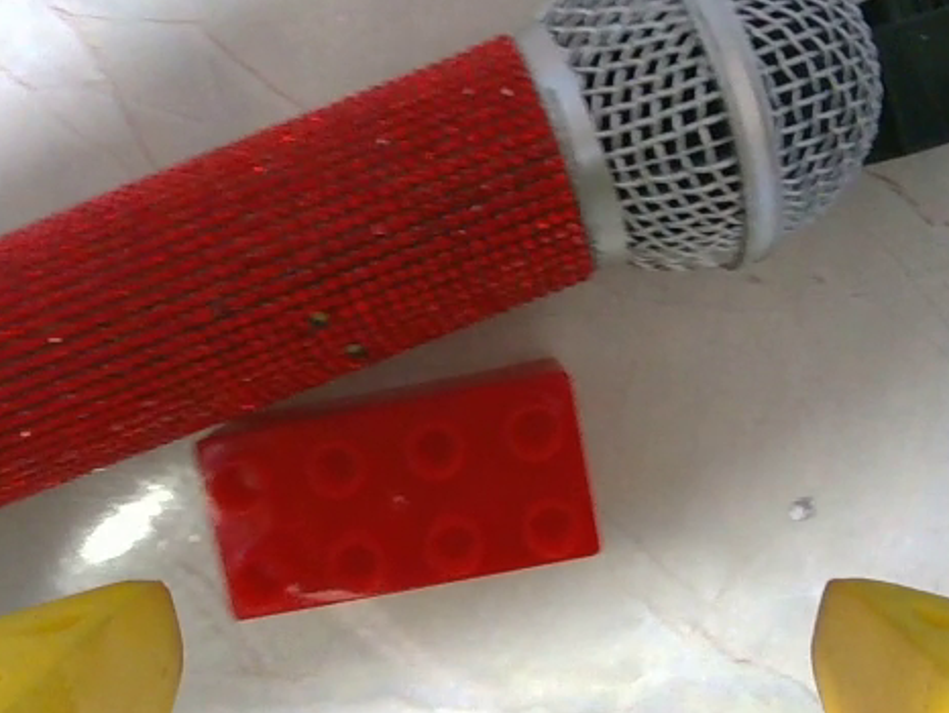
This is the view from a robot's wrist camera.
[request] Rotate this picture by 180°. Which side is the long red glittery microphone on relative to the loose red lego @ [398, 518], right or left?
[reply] right
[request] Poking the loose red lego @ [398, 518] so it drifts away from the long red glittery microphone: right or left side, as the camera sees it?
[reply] left
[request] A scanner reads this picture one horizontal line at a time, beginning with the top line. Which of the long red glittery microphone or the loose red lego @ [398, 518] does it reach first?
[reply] the long red glittery microphone
